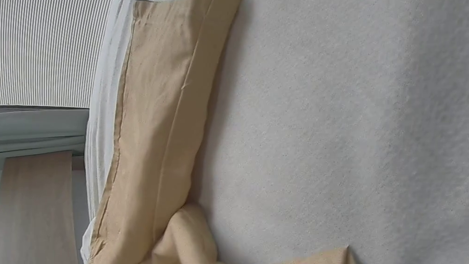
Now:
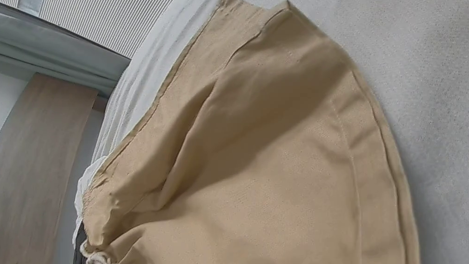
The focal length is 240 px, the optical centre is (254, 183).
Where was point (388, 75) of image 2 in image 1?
[365, 1]
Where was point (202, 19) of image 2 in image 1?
[129, 41]
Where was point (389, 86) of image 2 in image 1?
[375, 17]
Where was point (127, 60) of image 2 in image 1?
[86, 110]
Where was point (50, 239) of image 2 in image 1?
out of view
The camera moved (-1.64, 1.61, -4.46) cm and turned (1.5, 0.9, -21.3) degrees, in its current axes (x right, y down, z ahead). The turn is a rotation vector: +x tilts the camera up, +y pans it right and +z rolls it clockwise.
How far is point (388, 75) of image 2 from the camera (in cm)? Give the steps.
Same point in image 1: (365, 1)
Lens distortion: too large to triangulate
Depth ~ 10.7 cm
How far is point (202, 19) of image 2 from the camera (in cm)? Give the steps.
Same point in image 1: (129, 41)
Lens distortion: too large to triangulate
Depth ~ 35.5 cm
